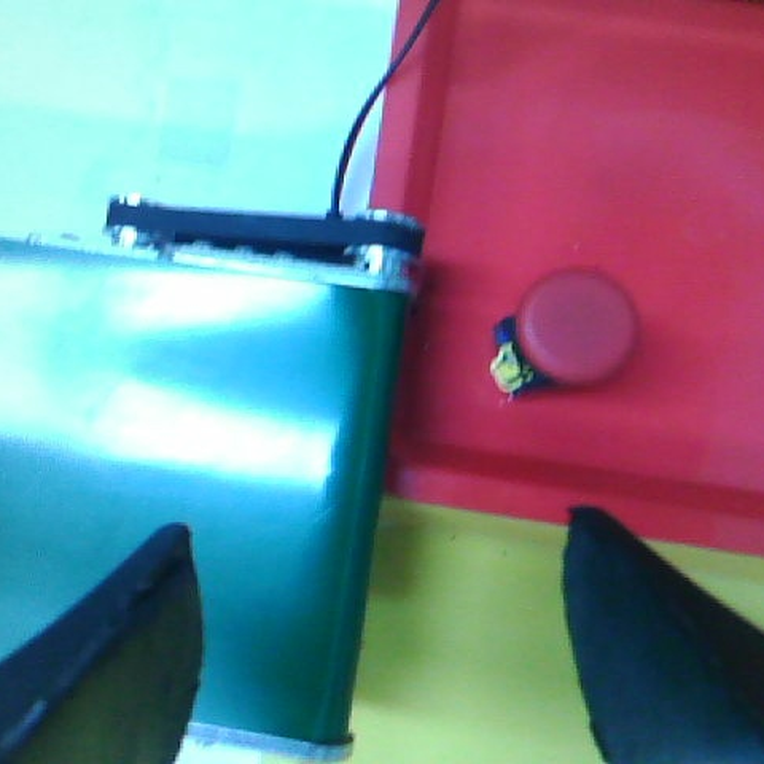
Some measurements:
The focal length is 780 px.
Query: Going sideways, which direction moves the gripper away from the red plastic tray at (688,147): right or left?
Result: Left
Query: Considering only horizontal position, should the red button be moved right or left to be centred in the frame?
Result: Left
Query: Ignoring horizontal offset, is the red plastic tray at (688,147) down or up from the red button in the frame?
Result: Up
